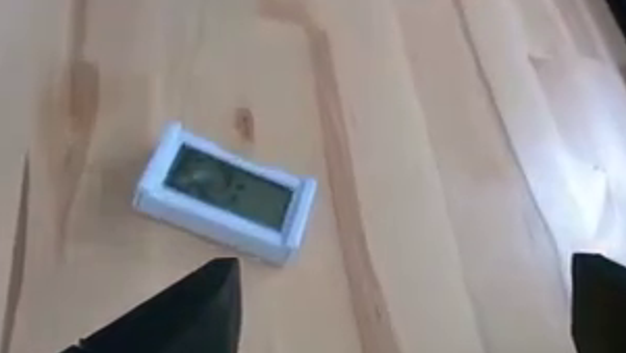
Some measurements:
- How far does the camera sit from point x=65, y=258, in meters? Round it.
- I'd say 0.24 m.
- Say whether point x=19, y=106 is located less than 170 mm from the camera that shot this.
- no
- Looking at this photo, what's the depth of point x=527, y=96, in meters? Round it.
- 0.38 m or so.
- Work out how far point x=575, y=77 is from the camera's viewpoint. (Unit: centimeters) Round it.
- It's about 41 cm away.
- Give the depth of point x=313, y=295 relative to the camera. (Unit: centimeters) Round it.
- The camera is 26 cm from point x=313, y=295.
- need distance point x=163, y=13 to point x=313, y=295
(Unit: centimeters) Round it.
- roughly 15 cm
